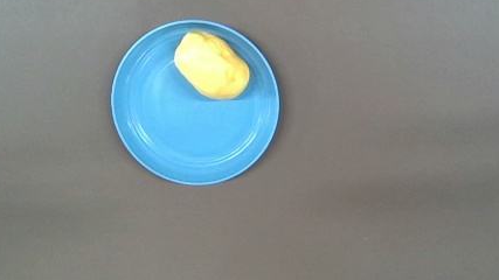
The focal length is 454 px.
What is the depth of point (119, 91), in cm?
54.0
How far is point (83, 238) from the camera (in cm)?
59.7
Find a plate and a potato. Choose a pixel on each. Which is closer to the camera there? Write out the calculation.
Plate: at (192, 133), depth ≈ 56.3 cm
Potato: at (212, 65), depth ≈ 49.9 cm
Compare the depths: 49.9 < 56.3
Closer: potato
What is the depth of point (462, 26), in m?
0.549
